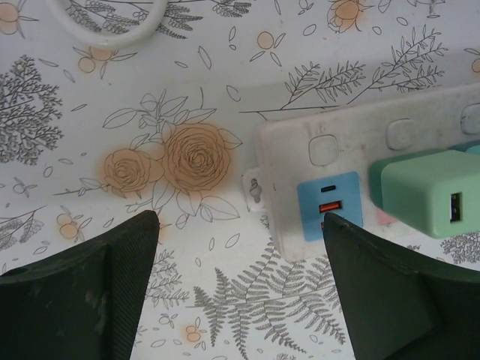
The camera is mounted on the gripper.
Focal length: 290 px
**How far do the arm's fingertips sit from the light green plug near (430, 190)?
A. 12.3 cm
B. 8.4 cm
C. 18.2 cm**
B. 8.4 cm

